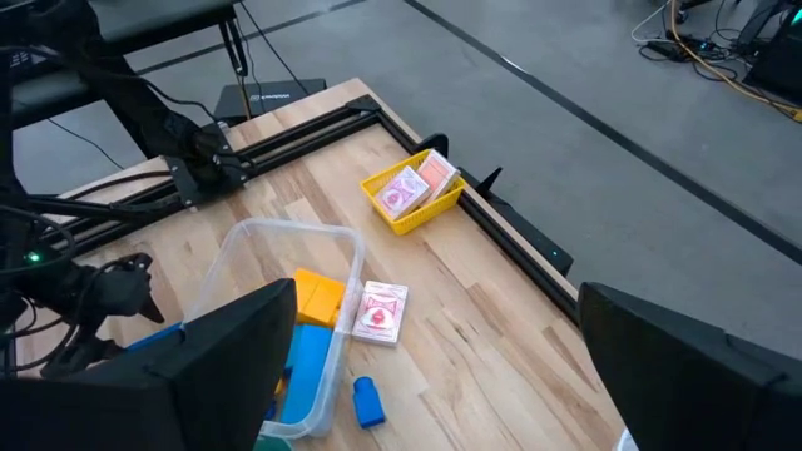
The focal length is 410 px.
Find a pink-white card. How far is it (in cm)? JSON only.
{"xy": [380, 313], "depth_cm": 60.5}
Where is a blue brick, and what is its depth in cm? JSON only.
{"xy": [366, 395], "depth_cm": 52.3}
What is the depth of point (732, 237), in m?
1.680
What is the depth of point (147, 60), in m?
2.691
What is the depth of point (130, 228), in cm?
73.8
